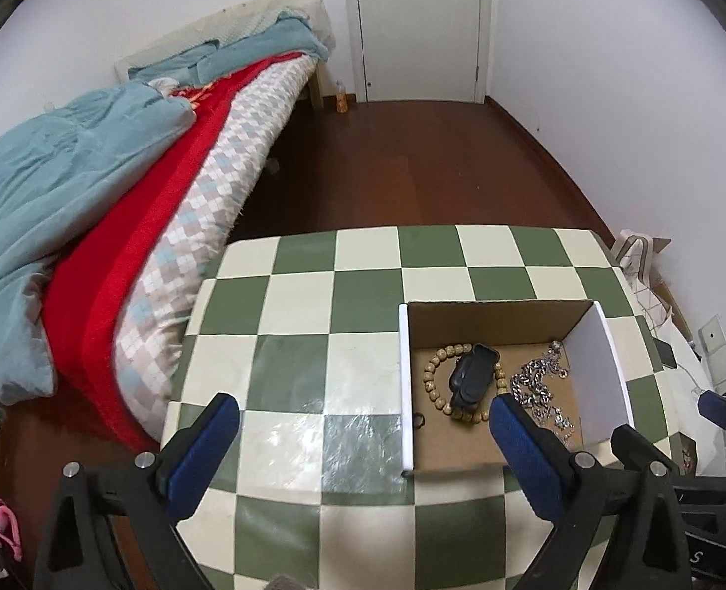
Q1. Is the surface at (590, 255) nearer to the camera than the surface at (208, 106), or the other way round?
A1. The surface at (590, 255)

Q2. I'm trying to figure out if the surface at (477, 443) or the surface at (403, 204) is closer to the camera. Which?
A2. The surface at (477, 443)

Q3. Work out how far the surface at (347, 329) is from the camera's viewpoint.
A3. About 30.0 centimetres

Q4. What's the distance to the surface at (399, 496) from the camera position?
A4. About 20.4 centimetres

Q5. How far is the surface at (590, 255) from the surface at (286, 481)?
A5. About 45.6 centimetres

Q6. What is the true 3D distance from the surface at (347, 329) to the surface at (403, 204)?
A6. About 91.6 centimetres

